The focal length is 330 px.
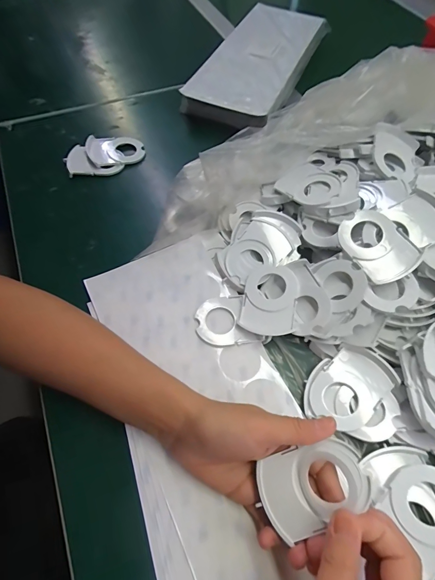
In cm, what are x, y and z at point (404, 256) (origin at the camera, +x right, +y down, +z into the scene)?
(17.9, -3.2, 31.5)

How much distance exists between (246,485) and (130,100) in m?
0.565

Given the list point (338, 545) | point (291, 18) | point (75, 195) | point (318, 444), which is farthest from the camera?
point (291, 18)

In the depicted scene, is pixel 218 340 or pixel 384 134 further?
pixel 384 134

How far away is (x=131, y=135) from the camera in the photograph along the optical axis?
51.7 centimetres

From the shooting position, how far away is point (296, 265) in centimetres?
35.3

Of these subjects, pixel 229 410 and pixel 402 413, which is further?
pixel 402 413

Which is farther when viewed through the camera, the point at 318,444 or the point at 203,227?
the point at 203,227

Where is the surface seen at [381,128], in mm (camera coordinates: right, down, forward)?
(190, -187, 383)

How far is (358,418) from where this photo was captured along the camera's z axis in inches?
11.40

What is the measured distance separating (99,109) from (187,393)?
479 mm

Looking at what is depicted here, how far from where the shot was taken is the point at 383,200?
13.64 inches

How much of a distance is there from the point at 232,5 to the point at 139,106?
660 mm

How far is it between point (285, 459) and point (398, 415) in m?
0.117

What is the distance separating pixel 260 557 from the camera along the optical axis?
0.811 ft

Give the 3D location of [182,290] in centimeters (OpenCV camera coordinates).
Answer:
(-3.8, 0.1, 36.0)

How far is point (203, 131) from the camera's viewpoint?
460 mm

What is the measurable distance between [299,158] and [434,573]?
40.9cm

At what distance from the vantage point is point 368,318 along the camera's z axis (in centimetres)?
31.1

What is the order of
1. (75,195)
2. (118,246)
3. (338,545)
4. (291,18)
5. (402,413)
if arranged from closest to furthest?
(338,545) → (402,413) → (118,246) → (75,195) → (291,18)

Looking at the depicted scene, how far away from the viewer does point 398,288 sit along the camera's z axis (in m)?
0.311

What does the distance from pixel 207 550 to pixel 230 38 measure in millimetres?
695

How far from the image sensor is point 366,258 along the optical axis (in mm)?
324
